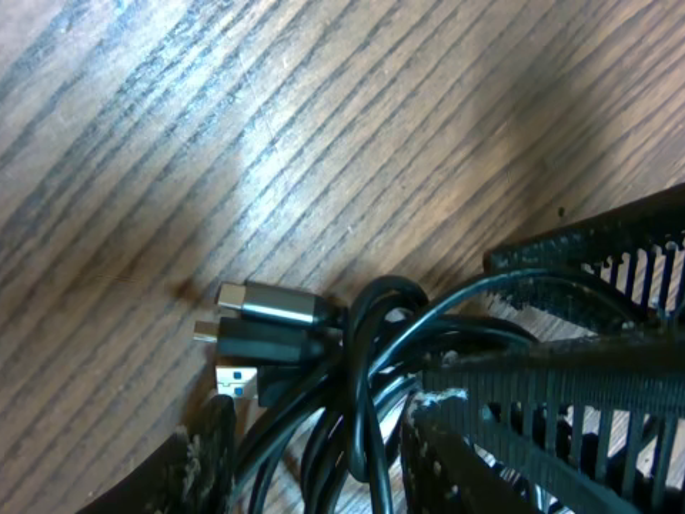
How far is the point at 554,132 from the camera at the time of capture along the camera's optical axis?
171 mm

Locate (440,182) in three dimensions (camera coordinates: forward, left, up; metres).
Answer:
(0.157, -0.033, 0.025)

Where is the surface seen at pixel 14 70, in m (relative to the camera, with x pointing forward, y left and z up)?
(0.110, 0.081, 0.046)

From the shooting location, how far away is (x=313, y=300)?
0.135m

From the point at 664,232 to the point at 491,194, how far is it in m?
0.052

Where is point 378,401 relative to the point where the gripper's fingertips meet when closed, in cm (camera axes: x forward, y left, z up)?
(3.7, -1.5, -0.7)

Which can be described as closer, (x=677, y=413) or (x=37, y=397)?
(x=677, y=413)

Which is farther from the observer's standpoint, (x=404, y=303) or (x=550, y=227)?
(x=550, y=227)

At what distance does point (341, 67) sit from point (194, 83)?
44mm

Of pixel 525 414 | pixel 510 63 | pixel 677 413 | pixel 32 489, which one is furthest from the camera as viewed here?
pixel 510 63

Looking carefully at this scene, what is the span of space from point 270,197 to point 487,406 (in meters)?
0.081

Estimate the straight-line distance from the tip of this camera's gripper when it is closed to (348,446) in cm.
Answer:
3.7

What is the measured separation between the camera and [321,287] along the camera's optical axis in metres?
0.147

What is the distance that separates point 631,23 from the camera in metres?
0.177

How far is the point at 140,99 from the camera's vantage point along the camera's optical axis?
4.76 inches

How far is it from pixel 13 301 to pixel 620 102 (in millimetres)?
214

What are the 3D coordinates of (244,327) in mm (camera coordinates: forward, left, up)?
(130, 28, -20)

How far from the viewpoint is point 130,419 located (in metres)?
0.131

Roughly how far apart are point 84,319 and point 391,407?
9.0cm

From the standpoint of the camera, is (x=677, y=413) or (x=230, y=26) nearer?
(x=677, y=413)

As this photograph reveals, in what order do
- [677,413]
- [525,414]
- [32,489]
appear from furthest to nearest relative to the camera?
1. [32,489]
2. [525,414]
3. [677,413]

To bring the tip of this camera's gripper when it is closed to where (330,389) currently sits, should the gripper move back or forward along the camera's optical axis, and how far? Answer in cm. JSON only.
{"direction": "forward", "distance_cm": 3.8}

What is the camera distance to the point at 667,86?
188mm

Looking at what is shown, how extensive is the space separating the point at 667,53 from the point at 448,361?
0.164 m

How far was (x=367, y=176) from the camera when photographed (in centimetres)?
14.7

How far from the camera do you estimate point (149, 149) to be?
12.3cm

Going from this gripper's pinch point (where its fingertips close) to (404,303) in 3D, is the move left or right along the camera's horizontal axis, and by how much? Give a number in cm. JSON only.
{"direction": "right", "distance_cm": 2.3}
